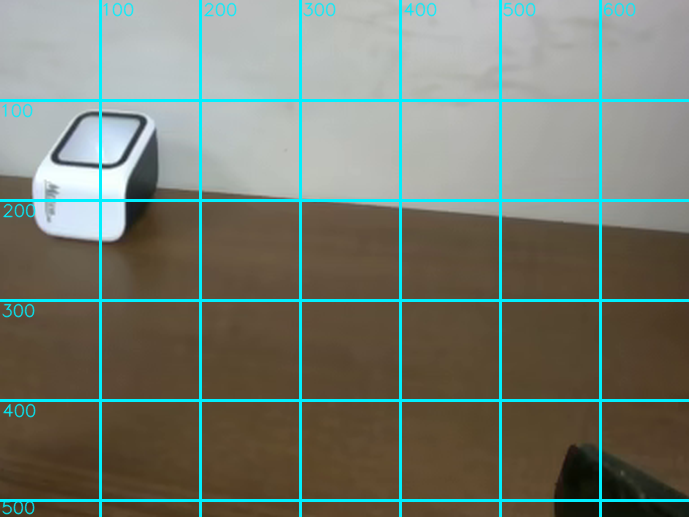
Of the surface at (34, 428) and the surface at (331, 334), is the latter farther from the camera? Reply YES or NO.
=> YES
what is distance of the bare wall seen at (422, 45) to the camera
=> 563 millimeters
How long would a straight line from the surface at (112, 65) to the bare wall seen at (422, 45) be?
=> 315 millimeters
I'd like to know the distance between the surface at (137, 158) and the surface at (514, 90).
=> 362 millimeters
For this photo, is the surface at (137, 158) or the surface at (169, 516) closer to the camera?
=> the surface at (169, 516)
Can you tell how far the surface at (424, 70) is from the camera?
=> 573 millimeters
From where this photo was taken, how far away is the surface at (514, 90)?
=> 579 millimeters
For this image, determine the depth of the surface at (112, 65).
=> 581 millimeters
